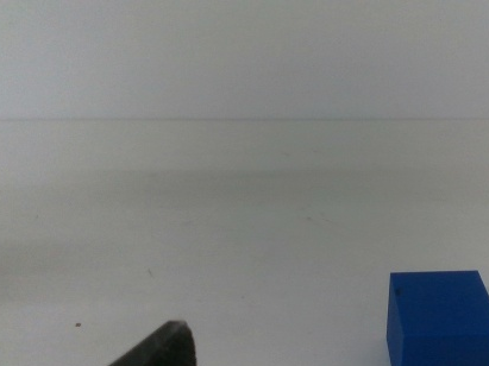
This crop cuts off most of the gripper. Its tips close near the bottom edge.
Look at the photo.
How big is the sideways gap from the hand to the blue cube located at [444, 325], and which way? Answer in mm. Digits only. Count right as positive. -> 49
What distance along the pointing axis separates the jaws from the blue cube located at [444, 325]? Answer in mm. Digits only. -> 127
